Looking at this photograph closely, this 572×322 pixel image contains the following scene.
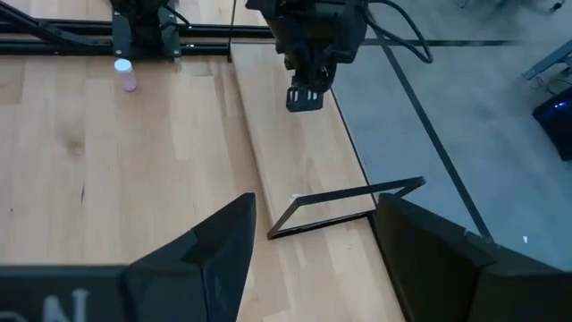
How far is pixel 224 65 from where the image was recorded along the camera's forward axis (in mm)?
640

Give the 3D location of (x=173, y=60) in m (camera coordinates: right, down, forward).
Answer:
(-0.238, -0.207, 0.609)

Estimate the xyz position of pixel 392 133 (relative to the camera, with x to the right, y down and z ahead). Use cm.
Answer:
(66.7, -15.2, 180.5)

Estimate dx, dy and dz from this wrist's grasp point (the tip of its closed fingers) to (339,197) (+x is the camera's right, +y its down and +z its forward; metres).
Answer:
(0.056, 0.030, 0.253)

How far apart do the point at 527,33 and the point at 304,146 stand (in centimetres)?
363.7

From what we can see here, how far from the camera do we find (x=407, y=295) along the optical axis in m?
0.083

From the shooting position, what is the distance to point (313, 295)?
0.476 meters

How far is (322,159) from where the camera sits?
0.545m

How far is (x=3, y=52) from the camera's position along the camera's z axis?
1.679 ft

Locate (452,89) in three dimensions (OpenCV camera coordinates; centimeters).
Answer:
(126.7, -51.8, 217.9)

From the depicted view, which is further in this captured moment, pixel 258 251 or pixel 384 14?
pixel 384 14

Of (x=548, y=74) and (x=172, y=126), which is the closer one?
(x=172, y=126)

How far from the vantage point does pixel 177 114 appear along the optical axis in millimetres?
557

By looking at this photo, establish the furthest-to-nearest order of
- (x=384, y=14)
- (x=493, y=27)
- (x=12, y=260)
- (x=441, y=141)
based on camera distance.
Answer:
(x=493, y=27)
(x=384, y=14)
(x=441, y=141)
(x=12, y=260)

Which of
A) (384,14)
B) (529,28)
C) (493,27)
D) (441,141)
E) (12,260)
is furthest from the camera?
(529,28)

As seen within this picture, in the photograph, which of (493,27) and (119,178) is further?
(493,27)

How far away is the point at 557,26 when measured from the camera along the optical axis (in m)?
3.191

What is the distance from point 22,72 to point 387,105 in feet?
5.942

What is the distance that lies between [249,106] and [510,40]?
3.335 meters

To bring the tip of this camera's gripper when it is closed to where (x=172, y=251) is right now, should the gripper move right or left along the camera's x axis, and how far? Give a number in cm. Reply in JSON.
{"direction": "left", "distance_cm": 3.6}

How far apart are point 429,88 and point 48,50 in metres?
2.195

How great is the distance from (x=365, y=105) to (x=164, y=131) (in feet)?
5.053

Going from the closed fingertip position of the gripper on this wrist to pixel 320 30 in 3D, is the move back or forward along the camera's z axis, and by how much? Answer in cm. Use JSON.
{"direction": "forward", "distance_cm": 23.6}

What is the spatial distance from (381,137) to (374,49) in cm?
77.8

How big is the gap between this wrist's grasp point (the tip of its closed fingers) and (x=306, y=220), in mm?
383

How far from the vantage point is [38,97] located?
49.9 cm

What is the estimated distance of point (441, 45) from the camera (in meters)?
2.419
